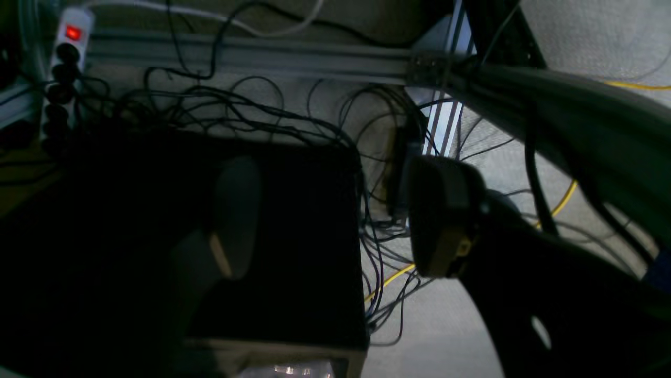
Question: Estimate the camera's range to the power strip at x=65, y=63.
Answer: 513 mm

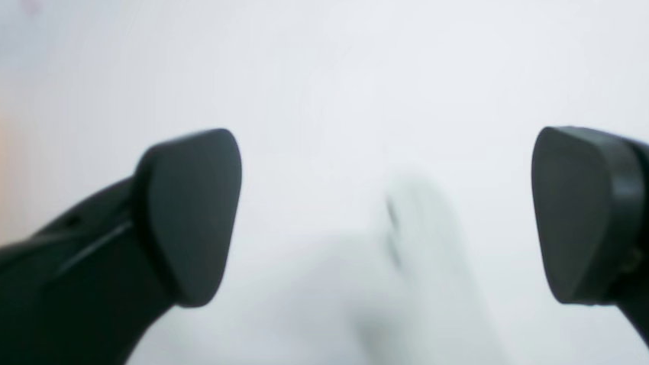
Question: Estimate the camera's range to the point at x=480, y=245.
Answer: 139 mm

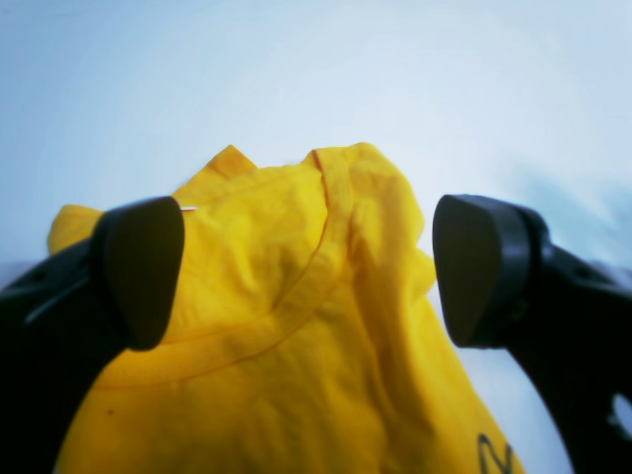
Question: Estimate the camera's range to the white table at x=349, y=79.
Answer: 336 mm

